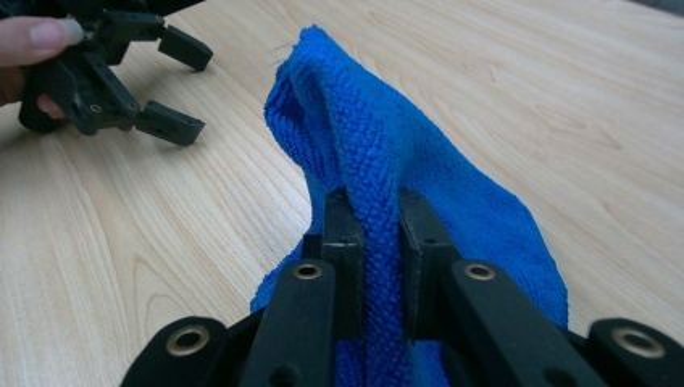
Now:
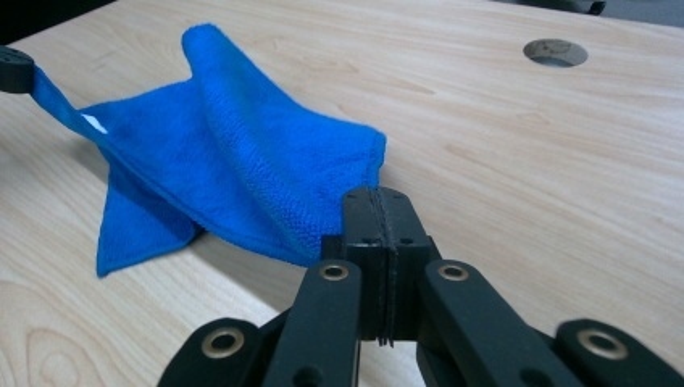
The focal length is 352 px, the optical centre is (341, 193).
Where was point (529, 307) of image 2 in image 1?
out of view
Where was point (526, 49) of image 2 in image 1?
out of view
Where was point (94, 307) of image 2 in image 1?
out of view
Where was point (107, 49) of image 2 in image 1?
[282, 37]
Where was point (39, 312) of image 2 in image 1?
out of view
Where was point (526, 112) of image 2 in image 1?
out of view
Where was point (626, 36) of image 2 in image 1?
out of view
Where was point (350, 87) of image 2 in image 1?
[615, 175]
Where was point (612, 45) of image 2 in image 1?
out of view
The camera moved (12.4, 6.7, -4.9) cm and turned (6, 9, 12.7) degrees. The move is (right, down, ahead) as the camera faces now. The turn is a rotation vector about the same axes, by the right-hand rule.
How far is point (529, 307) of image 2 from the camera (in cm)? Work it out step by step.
Match in image 1: out of view, so can't triangulate
Depth by eye ≈ 16.0 cm
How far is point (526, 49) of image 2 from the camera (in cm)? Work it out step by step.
Match in image 1: out of view, so can't triangulate
Depth by eye ≈ 30.9 cm
